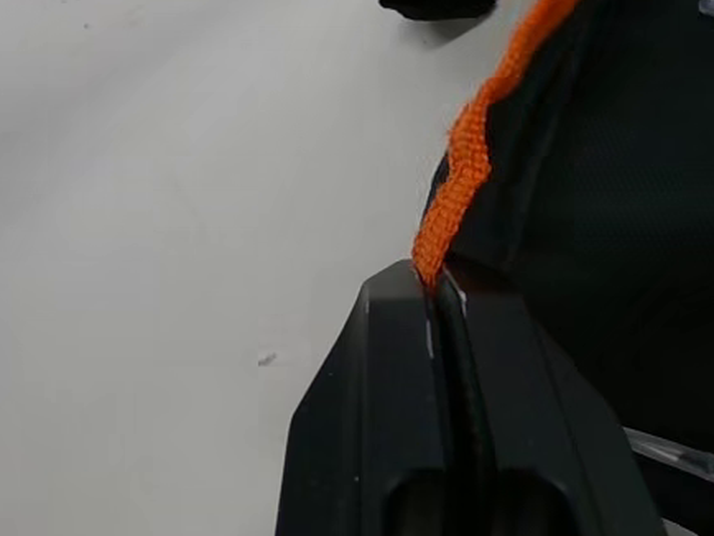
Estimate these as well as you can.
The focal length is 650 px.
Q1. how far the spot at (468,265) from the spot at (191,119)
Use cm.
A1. Around 11.0 cm

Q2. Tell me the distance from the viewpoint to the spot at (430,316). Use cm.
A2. Around 7.5 cm

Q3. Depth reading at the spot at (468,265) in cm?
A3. Around 8.7 cm

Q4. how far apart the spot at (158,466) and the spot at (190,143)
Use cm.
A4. Around 8.1 cm

